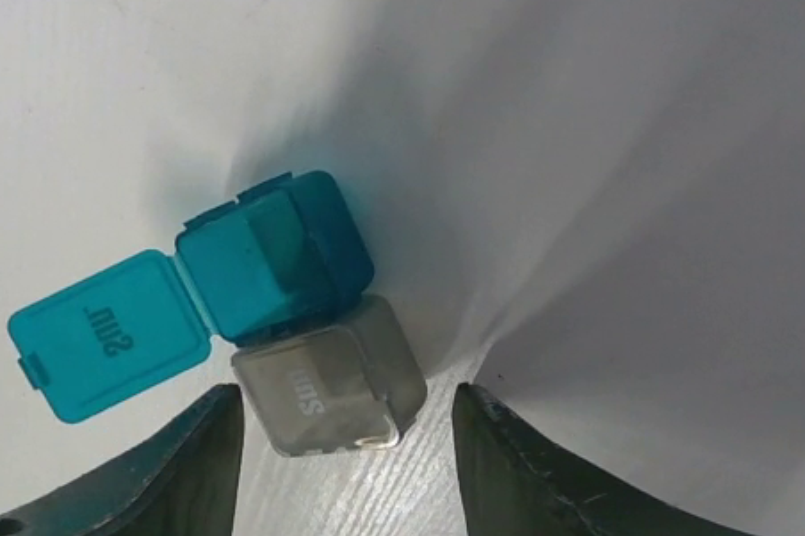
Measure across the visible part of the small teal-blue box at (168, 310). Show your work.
True size ≈ 8.0 cm
Edges: (28, 376), (354, 225)
Size in the image = sqrt((354 - 28)^2 + (376 - 225)^2) = 359 px
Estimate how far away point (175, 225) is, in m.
0.183
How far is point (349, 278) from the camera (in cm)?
14.0
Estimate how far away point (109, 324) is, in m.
0.155
